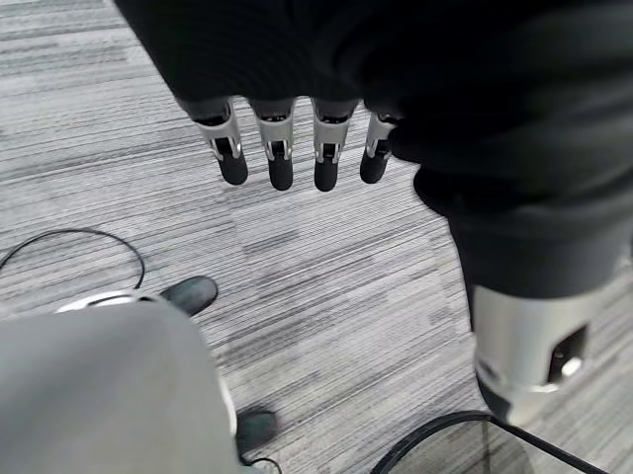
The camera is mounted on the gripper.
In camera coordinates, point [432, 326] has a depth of 78 cm.
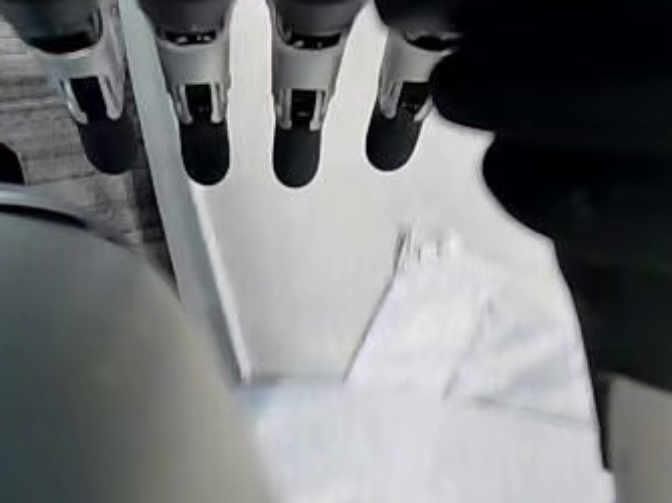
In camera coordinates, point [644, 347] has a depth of 7 cm.
